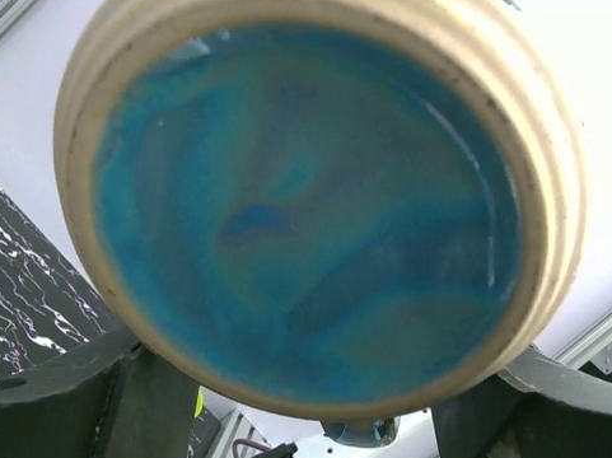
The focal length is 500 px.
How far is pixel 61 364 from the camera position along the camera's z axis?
87 mm

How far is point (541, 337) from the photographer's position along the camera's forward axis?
0.81 meters

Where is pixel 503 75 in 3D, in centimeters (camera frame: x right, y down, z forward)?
(2.4, -1.9, 5.9)

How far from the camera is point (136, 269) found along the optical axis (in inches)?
3.31

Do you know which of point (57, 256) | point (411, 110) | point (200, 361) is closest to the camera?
point (411, 110)

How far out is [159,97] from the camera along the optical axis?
71 mm

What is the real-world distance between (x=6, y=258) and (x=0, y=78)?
352 millimetres

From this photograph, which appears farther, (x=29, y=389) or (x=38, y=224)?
(x=38, y=224)

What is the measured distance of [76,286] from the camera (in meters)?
0.74

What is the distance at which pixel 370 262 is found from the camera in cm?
7.9

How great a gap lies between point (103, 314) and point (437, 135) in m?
0.76

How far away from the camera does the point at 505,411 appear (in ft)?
0.27

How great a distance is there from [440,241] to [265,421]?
33.71 inches

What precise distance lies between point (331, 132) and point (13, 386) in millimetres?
61

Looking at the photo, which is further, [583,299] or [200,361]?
[583,299]

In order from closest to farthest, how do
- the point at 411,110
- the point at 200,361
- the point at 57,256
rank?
the point at 411,110 → the point at 200,361 → the point at 57,256

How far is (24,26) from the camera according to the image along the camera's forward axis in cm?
81.7

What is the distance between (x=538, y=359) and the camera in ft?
0.30

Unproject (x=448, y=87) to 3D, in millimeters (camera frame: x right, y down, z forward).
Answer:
(17, -17, 60)

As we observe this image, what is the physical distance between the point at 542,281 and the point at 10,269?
0.71 metres

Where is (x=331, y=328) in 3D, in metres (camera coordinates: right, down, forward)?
(0.004, 0.017, 0.085)

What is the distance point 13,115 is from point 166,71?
909 mm

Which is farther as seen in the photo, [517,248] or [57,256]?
[57,256]
